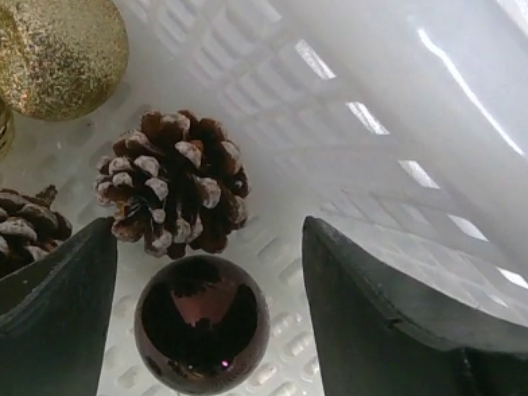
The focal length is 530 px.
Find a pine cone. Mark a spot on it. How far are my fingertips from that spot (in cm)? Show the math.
Where the fingertips would meet: at (207, 231), depth ≈ 14.9 cm
Pine cone: at (174, 181), depth ≈ 12.6 cm
Ahead = object depth - fingertip depth = 12.6 - 14.9 = -2.3 cm
Right of the fingertips ≈ -0.8 cm
Down from the fingertips ≈ -1.5 cm
Distance = sqrt(ahead^2 + right^2 + down^2) = sqrt((-2.3)^2 + (-0.8)^2 + (-1.5)^2) = 2.9 cm
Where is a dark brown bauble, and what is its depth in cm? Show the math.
Location: (201, 317)
Edge pixels: (135, 325), (268, 325)
Span in pixels = 268 - 135 = 133 px
Actual span ≈ 3.5 cm
Depth = focal length * actual span / span in pixels = 530 * 3.5 / 133 = 13.9 cm
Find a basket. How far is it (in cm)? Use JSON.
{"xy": [301, 12], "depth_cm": 6.1}
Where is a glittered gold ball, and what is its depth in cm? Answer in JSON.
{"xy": [51, 39], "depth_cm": 12.1}
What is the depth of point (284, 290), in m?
0.164
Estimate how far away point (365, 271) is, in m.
0.101
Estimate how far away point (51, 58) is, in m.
0.122
